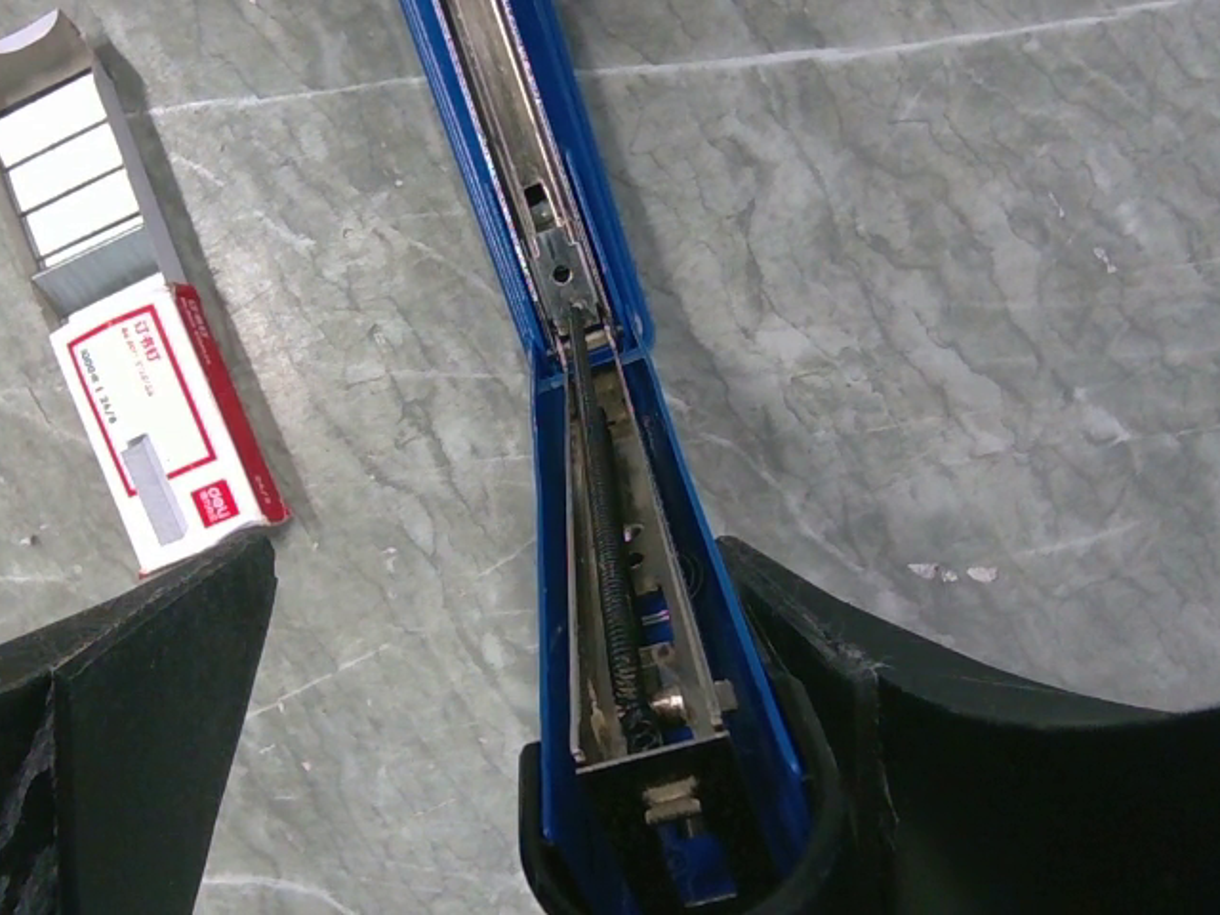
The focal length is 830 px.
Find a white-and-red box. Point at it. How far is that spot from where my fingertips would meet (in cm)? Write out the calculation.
Where the fingertips would meet: at (484, 557), depth ≈ 14.9 cm
White-and-red box: at (134, 344), depth ≈ 20.8 cm
Ahead = object depth - fingertip depth = 20.8 - 14.9 = 5.9 cm
Right of the fingertips ≈ -9.1 cm
Down from the fingertips ≈ -4.6 cm
Distance = √(ahead² + right² + down²) = √(5.9² + (-9.1)² + (-4.6)²) = 11.8 cm
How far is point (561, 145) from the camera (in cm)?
18.9
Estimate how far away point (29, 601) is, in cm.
23.9
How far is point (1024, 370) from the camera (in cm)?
19.9
